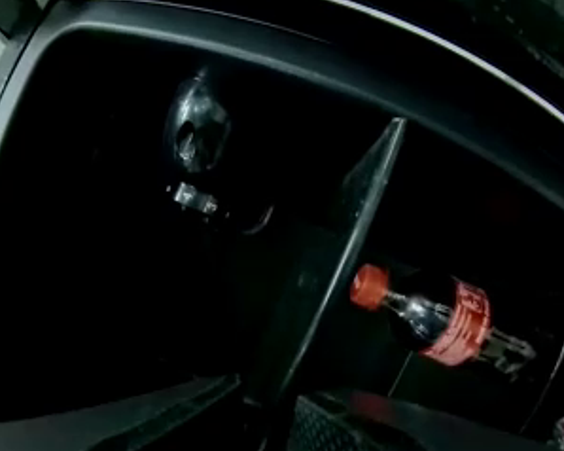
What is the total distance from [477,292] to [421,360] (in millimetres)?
245

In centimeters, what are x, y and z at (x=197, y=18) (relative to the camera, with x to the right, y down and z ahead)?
(-2.9, -7.4, 8.7)

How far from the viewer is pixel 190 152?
0.428 feet

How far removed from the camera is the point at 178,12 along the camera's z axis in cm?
8.8

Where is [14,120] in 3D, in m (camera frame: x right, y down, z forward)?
(-0.115, -0.048, 0.091)

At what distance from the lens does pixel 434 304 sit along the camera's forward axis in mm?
178

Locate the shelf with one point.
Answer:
[317, 279]

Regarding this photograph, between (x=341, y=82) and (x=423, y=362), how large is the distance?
1.362ft

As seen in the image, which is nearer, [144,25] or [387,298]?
[144,25]

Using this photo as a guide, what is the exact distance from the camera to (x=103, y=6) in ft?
0.291

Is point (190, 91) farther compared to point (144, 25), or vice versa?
point (190, 91)

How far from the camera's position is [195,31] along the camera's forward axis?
0.288 ft

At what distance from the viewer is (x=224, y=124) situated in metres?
0.130

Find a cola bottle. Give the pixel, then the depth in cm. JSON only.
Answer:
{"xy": [438, 319], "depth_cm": 17.4}

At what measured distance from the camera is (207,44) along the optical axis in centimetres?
8.9

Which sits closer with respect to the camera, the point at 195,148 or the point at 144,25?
the point at 144,25

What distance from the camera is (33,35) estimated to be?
91mm
